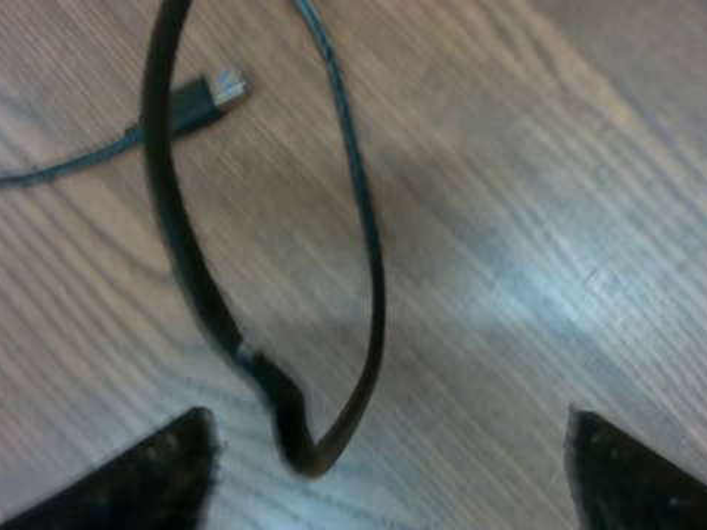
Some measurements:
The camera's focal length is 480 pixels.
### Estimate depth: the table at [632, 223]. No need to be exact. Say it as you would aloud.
sixteen centimetres

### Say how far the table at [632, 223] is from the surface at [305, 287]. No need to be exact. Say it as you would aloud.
twelve centimetres

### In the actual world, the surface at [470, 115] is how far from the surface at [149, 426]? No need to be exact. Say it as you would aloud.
seventeen centimetres

